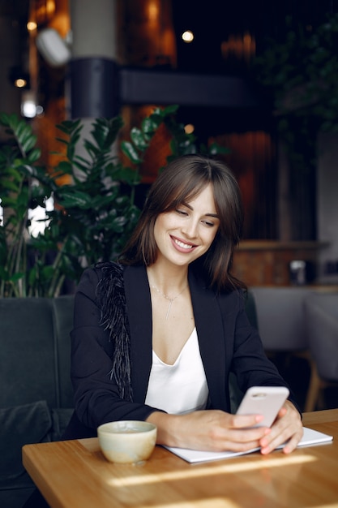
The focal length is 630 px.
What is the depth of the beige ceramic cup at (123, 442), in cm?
116.1
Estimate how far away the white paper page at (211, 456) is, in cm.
123.7
